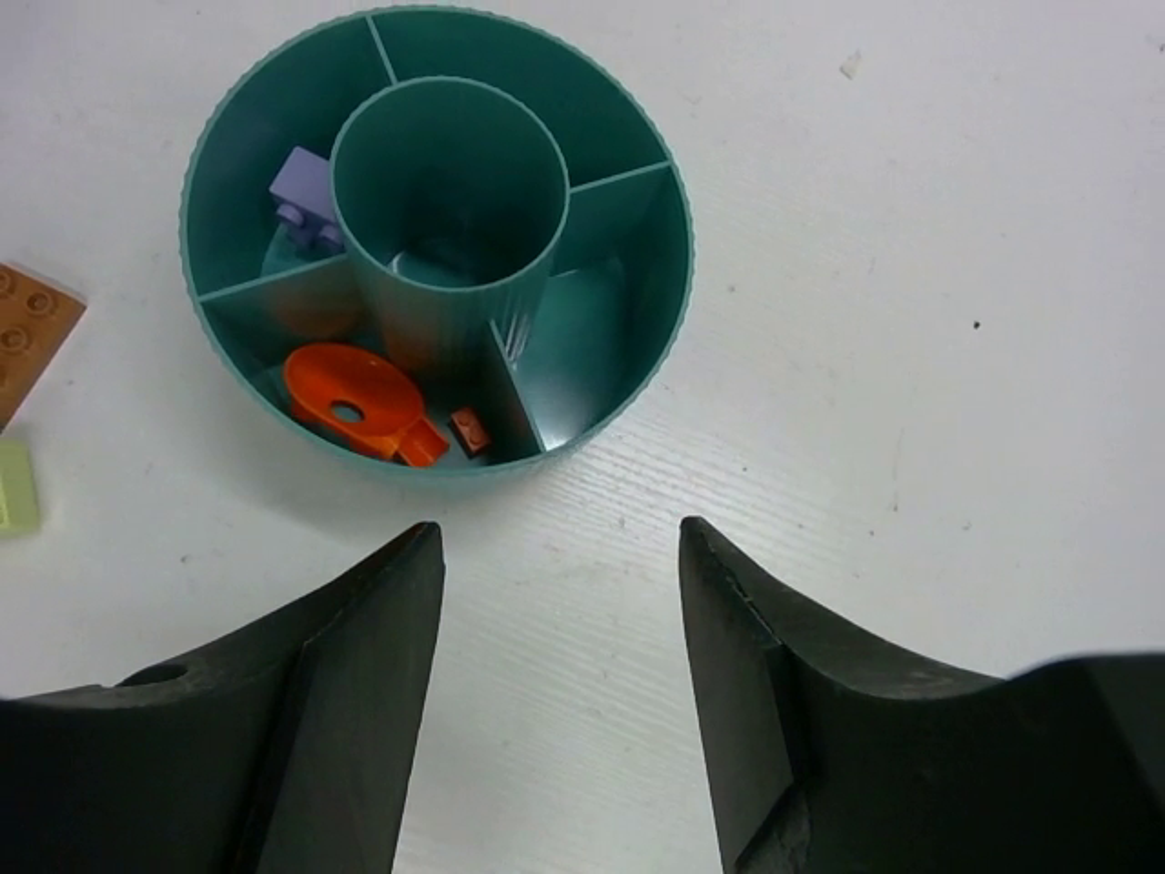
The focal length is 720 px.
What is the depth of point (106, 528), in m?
0.262
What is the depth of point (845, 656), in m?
0.078
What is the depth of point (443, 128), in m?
0.208
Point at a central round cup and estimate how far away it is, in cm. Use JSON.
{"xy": [450, 182], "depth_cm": 23.6}
